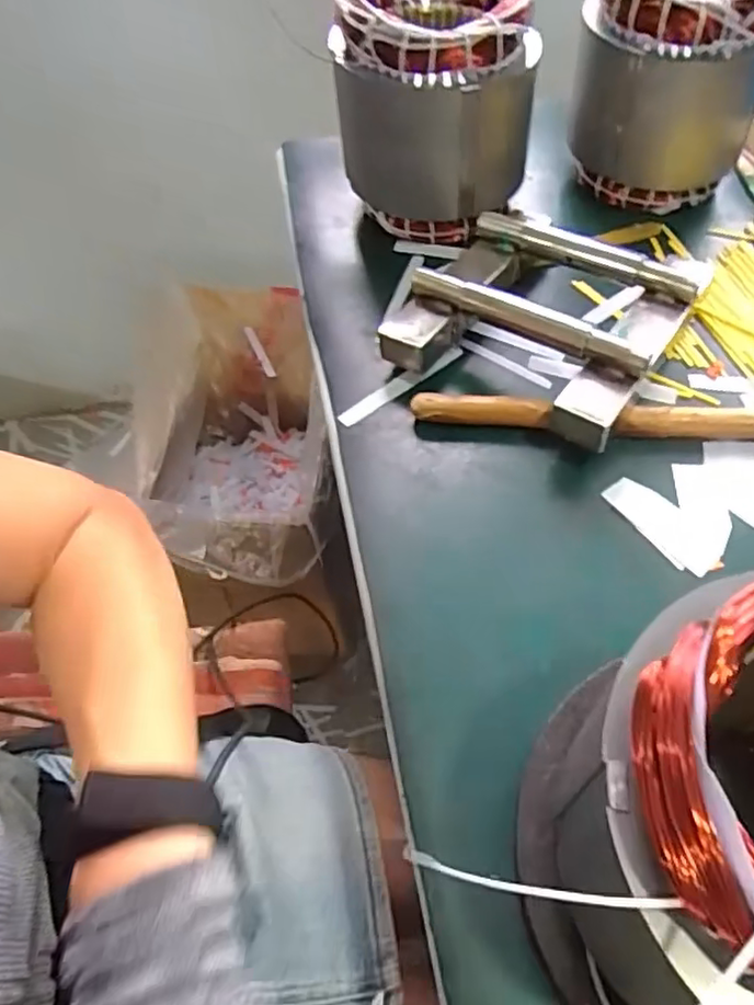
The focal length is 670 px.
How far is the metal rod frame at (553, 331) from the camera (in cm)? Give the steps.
Endpoints: (417, 269), (651, 369)
Real span ≈ 18.9 cm
Span in pixels = √((651 - 417)² + (369 - 269)²) = 254 px
Depth = focal length · real span / span in pixels = 670 · 18.9 / 254 = 49.9 cm
